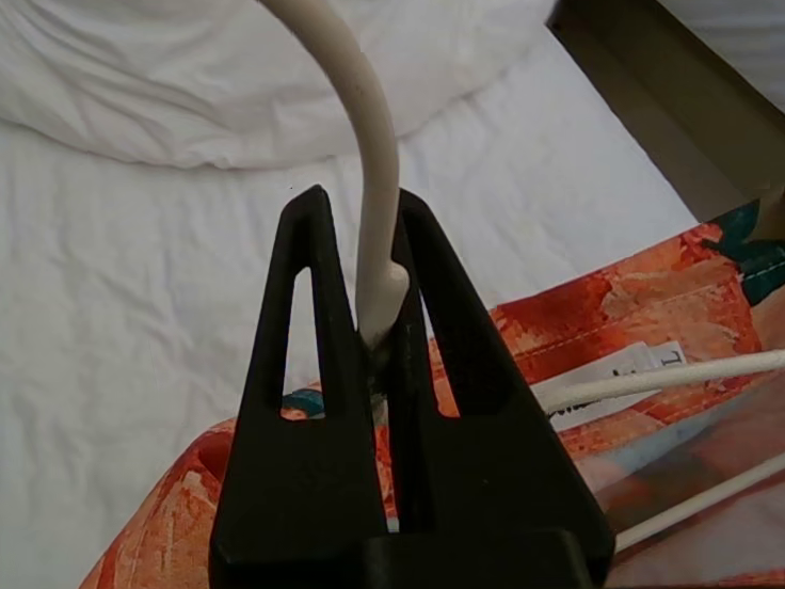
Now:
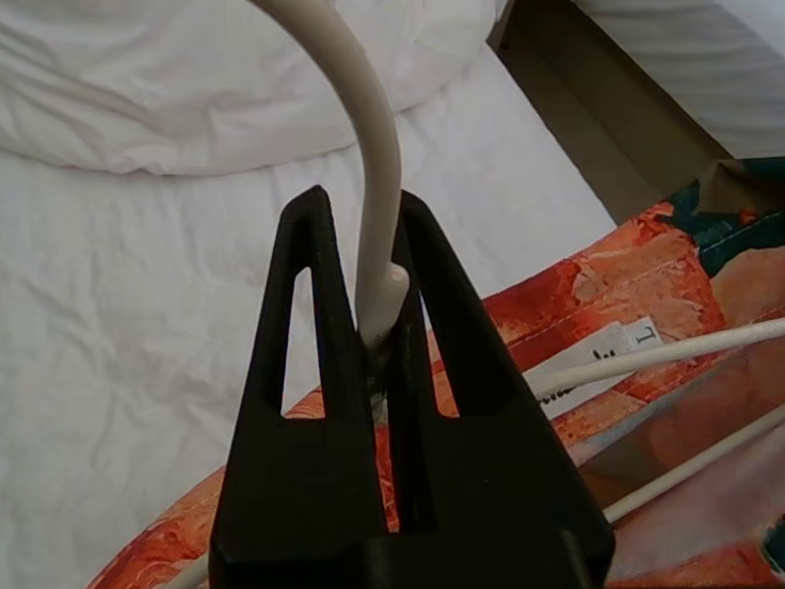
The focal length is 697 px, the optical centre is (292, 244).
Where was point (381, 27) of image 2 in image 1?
[441, 13]
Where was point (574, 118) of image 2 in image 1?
[633, 97]
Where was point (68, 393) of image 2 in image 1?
[148, 382]
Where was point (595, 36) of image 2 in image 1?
[654, 12]
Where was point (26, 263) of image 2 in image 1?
[101, 257]
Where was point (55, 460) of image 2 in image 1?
[140, 447]
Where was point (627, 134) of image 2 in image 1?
[690, 112]
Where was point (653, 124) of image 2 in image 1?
[717, 100]
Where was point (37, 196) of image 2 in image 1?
[109, 193]
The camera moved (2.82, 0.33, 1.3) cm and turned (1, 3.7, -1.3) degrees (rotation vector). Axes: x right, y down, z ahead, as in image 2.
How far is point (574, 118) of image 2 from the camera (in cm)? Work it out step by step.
In image 1: (633, 97)
Lens distortion: small
Without the rotation = (633, 97) rotated by (-1, -3.7, 1.3) degrees = (581, 121)
Parallax in x = 581 − 574 = 7 px, too small to triangulate
Estimated depth ≈ 202.6 cm
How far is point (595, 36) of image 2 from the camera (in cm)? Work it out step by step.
In image 1: (654, 12)
Lens distortion: small
Without the rotation = (654, 12) rotated by (-1, -3.7, 1.3) degrees = (602, 40)
Parallax in x = 602 − 595 = 7 px, too small to triangulate
Estimated depth ≈ 193.0 cm
